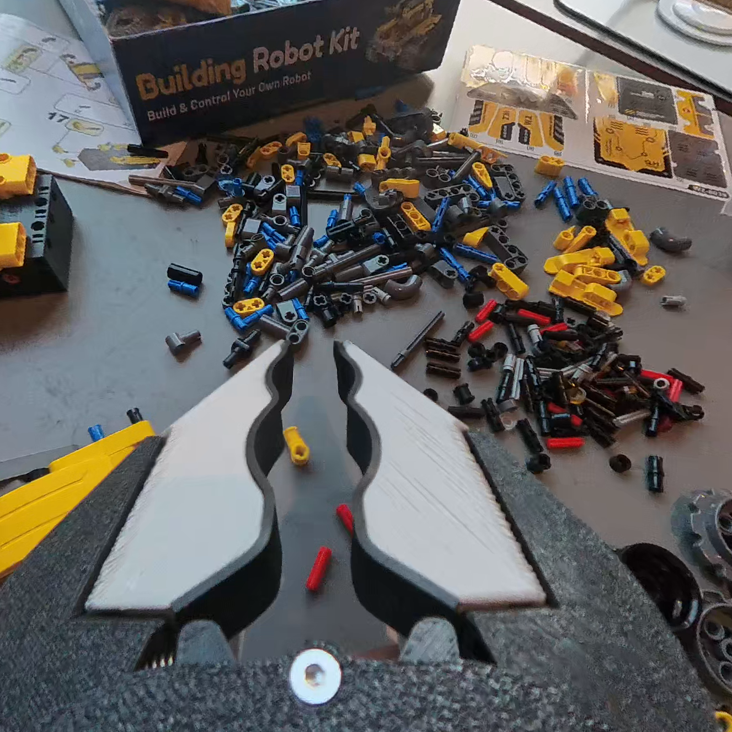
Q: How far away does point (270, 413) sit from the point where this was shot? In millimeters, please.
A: It's 100 mm away.
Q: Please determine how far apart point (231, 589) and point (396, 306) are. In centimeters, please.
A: Around 18.9 cm, point to point.
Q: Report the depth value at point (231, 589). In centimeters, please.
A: It's 6.3 cm away.
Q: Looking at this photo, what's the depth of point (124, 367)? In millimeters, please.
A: Around 196 mm.
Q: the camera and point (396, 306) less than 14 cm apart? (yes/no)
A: No.
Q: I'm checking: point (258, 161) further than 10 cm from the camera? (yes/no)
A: Yes.
